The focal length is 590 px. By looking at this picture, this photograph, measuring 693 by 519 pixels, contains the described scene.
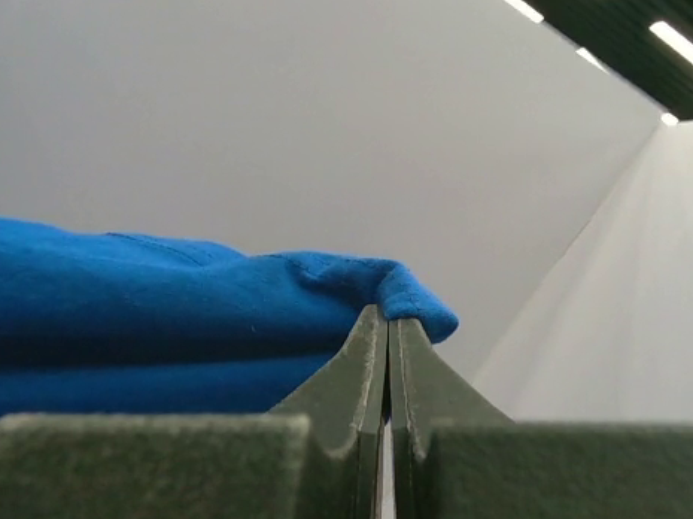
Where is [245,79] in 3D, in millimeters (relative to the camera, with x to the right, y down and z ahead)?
(-138, -247, 810)

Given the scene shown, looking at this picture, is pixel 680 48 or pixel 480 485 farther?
pixel 680 48

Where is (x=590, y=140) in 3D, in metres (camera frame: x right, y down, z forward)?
(0.351, -0.170, 0.808)

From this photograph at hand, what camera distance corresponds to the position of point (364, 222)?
0.848 meters

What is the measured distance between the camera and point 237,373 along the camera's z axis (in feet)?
0.530

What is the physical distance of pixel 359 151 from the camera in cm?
82.6

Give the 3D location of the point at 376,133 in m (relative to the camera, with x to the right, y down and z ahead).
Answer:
(0.043, -0.177, 0.819)

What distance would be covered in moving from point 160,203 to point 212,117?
0.144 meters

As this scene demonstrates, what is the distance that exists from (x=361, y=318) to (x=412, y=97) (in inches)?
28.40

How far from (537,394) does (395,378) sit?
0.661m

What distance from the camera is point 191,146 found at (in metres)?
0.832

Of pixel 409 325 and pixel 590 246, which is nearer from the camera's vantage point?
pixel 409 325

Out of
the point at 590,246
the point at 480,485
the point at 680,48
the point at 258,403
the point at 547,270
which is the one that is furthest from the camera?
the point at 680,48

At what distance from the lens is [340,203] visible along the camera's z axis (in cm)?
84.3

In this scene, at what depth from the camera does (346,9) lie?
2.571 ft

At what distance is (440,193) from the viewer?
833 mm

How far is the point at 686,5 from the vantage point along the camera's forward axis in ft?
8.158

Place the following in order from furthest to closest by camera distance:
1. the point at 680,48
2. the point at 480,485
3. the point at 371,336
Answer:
the point at 680,48 > the point at 371,336 > the point at 480,485

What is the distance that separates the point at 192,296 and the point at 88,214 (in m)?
0.767

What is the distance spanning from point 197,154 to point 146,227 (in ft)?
0.425

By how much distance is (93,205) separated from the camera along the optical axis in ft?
2.801

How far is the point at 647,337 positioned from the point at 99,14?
2.583ft

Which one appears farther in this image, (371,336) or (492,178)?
(492,178)
